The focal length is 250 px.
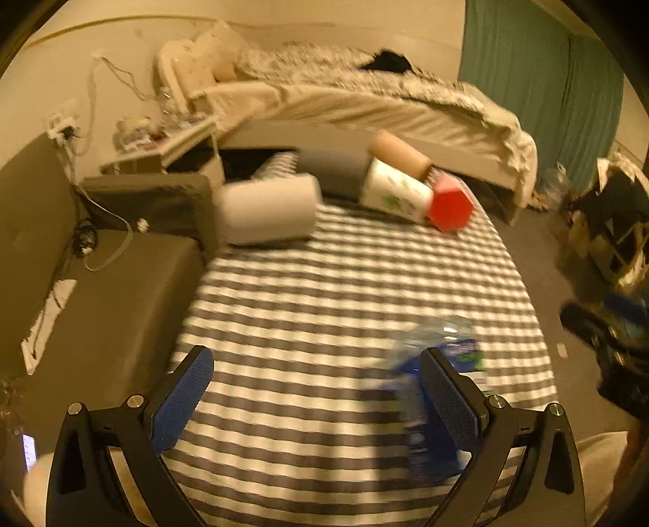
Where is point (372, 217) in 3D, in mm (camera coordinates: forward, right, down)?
(322, 78, -81)

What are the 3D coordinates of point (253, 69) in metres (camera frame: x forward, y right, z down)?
(1.026, -0.350, -1.188)

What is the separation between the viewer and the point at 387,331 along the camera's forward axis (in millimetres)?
215

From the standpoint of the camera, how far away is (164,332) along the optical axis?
49.1 centimetres

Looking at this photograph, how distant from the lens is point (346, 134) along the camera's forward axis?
1.039m

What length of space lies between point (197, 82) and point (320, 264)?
1.465m

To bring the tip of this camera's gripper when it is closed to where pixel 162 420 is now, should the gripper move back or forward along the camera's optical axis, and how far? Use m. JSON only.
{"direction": "back", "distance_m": 0.069}

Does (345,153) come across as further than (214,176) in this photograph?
No

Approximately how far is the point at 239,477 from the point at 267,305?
15.4cm

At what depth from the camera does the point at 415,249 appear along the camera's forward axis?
285 mm

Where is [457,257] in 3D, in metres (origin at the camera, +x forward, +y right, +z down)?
(0.279, 0.181, -0.026)

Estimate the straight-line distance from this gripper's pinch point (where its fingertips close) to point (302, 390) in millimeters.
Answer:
72

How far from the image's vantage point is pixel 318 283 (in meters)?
0.247

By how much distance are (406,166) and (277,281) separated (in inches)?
9.58

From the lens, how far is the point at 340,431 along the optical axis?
15.8 centimetres

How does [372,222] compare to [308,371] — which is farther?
[372,222]

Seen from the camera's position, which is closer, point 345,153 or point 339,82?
point 345,153

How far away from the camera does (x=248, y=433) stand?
0.153 meters

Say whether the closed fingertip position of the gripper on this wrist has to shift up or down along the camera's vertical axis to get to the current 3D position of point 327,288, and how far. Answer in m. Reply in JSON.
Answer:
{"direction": "up", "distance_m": 0.025}

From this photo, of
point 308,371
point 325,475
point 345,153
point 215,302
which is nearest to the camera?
point 325,475

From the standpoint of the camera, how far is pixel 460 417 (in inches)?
2.63

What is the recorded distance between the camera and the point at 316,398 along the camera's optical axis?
176 millimetres

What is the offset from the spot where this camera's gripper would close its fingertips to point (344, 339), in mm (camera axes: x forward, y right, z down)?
(79, 26, 19)

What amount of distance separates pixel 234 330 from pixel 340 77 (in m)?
1.306

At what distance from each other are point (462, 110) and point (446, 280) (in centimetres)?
114.8

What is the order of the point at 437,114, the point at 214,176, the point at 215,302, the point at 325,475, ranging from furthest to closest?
the point at 214,176 → the point at 437,114 → the point at 215,302 → the point at 325,475

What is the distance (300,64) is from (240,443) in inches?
67.52
